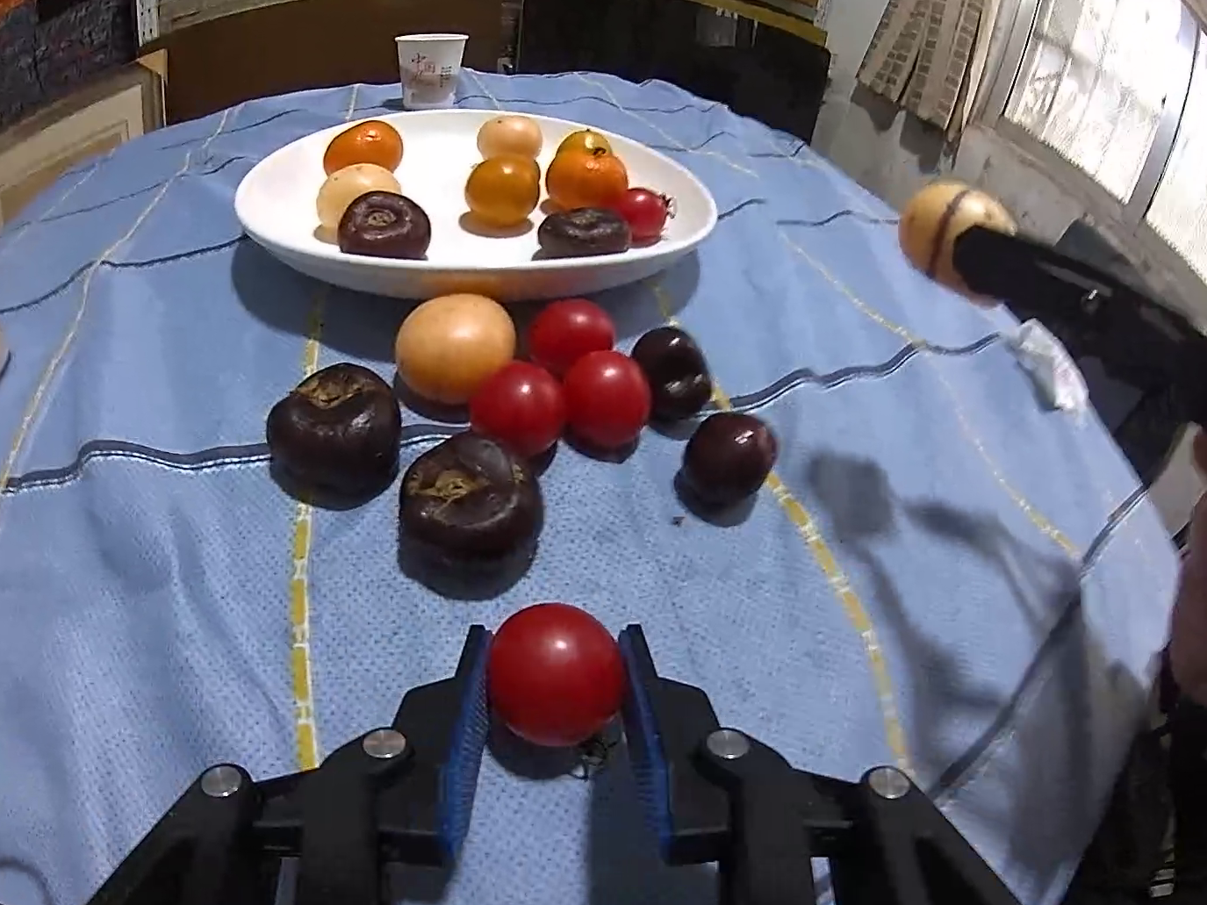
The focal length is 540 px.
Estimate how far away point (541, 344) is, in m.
0.183
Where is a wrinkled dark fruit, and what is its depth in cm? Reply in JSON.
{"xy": [675, 369], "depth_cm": 17.7}
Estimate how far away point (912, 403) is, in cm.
22.3
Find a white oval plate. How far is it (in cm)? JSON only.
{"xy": [276, 203], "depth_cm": 22.4}
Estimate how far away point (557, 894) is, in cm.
10.0
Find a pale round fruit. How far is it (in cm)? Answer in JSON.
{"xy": [451, 341], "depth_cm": 16.7}
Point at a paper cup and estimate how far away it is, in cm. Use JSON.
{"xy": [431, 60], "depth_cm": 37.5}
